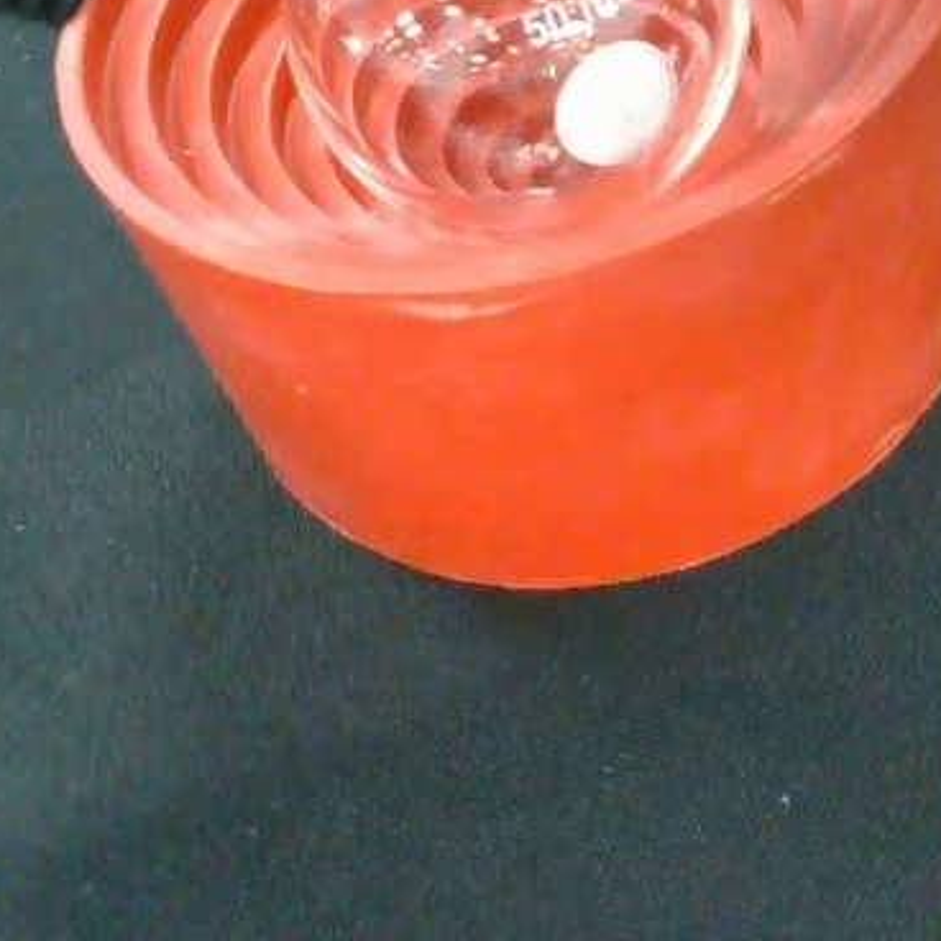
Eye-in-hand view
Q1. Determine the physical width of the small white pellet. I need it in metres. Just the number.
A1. 0.011

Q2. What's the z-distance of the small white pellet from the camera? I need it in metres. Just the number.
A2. 0.147

